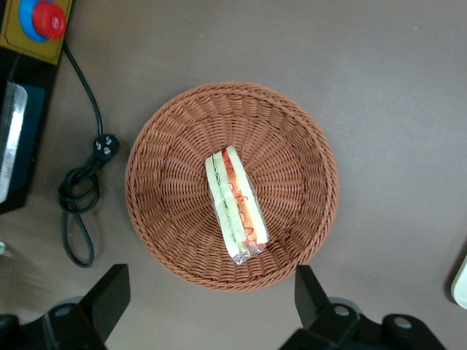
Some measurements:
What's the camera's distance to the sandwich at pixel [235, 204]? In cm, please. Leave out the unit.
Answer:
34.8
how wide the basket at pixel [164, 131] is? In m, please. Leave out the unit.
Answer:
0.291
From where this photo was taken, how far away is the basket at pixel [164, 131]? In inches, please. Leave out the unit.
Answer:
15.5
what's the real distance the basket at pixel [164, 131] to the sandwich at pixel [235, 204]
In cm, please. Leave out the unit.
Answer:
14.6
